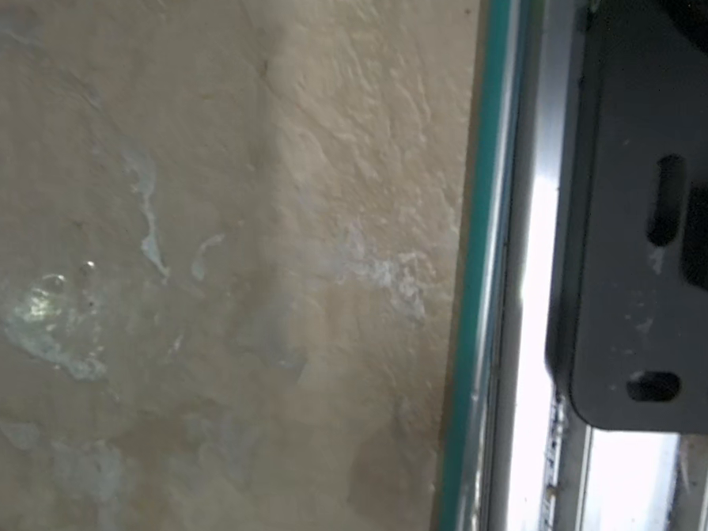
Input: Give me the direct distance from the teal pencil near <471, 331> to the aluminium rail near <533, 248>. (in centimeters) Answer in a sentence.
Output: The vector from the teal pencil near <471, 331> to the aluminium rail near <533, 248> has a length of 2.0 cm.
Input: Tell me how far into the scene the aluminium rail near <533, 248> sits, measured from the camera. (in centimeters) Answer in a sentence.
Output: The z-distance from the camera to the aluminium rail near <533, 248> is 10.6 cm.
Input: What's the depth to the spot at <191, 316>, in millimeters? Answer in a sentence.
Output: From the viewpoint of this photo, the spot at <191, 316> is 113 mm away.
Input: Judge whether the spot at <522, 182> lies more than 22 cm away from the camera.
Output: No.
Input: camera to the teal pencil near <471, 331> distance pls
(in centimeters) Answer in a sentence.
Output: From the viewpoint of this photo, the teal pencil near <471, 331> is 10.9 cm away.
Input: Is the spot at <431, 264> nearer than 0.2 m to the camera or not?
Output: Yes.
